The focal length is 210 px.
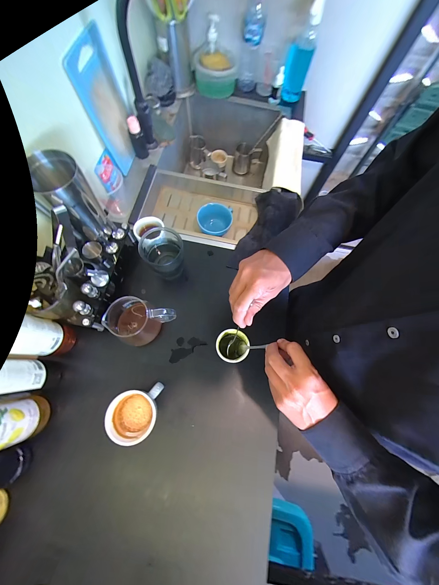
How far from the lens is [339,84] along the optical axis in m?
0.844

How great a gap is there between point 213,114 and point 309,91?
37.6 centimetres

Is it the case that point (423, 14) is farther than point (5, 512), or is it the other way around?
point (423, 14)

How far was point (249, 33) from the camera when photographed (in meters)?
0.595

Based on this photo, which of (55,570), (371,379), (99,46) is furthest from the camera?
(99,46)

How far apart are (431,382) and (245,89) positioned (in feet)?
3.207

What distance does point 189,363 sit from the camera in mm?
454

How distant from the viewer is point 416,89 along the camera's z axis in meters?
1.431

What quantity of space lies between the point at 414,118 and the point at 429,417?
210.1 cm

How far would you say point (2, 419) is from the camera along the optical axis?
0.315 meters

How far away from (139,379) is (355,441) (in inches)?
15.13

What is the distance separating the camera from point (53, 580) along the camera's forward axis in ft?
1.128

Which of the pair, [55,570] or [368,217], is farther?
[55,570]

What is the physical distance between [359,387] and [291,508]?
2.672ft

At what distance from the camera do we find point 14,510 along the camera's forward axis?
36.5cm

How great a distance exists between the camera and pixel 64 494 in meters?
0.385

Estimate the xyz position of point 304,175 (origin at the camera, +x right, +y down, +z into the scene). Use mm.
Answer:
(462, -640, 1136)

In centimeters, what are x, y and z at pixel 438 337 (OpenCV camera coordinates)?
(18.6, 3.8, 17.7)

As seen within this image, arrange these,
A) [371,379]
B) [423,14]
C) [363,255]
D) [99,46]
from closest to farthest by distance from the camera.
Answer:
1. [371,379]
2. [363,255]
3. [99,46]
4. [423,14]

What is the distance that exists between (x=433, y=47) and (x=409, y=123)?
352 millimetres

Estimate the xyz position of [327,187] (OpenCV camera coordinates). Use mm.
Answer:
(988, -962, 1902)

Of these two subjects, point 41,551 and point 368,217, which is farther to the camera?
point 41,551

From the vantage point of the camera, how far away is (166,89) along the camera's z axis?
657 mm
